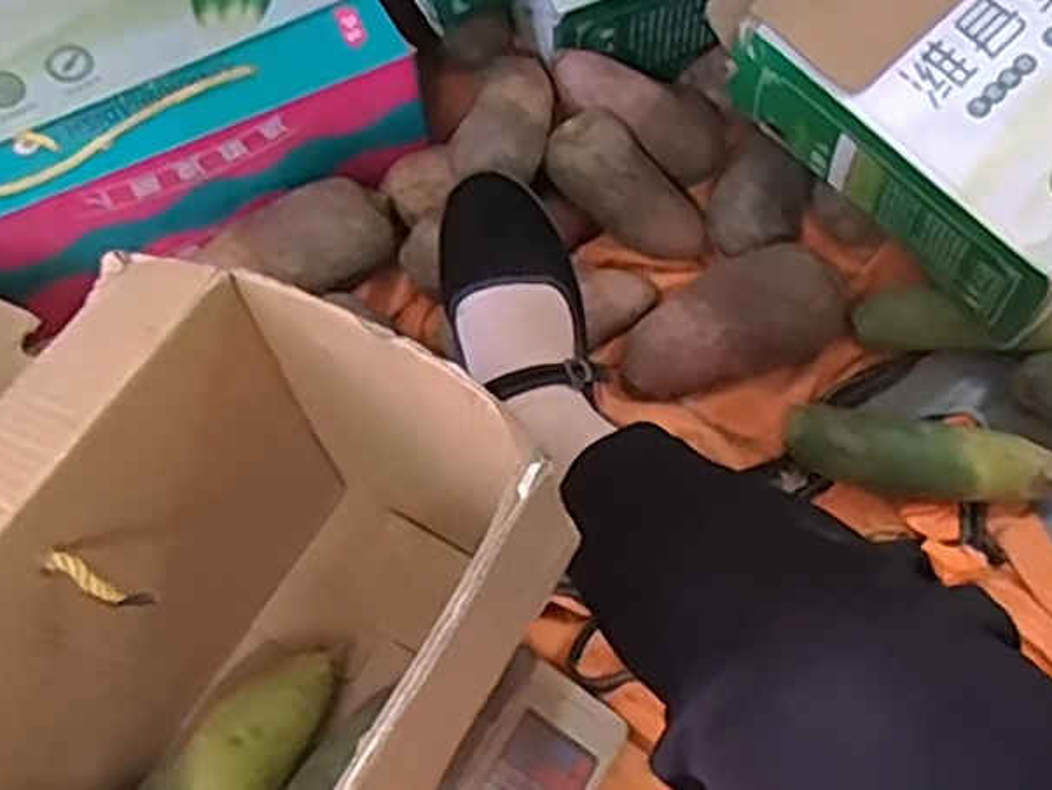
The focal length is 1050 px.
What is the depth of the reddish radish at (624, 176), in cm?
76.7
